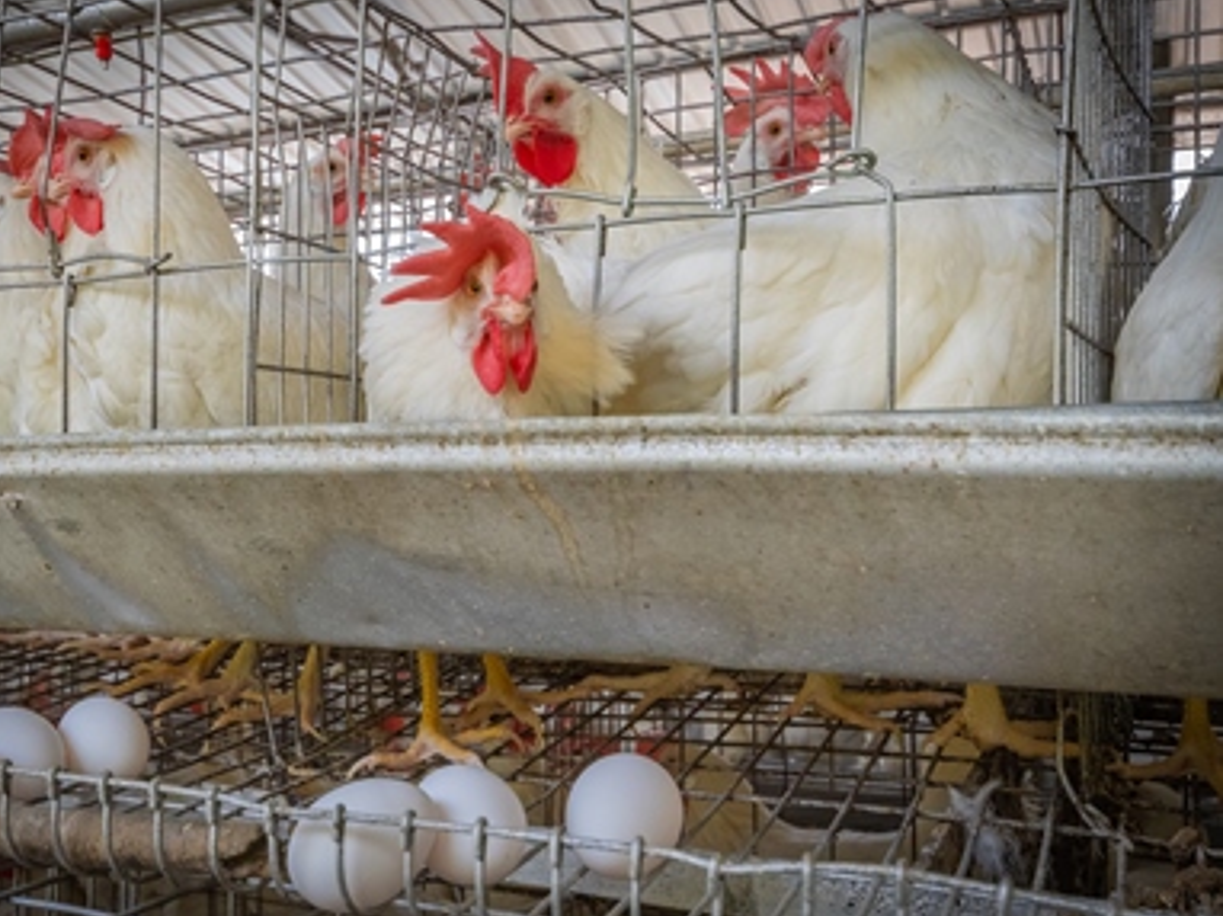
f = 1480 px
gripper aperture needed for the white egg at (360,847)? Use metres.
The white egg at (360,847) is roughly 0.041 m across.
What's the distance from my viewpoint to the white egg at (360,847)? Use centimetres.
The camera is separated from the white egg at (360,847) by 50.7 cm.
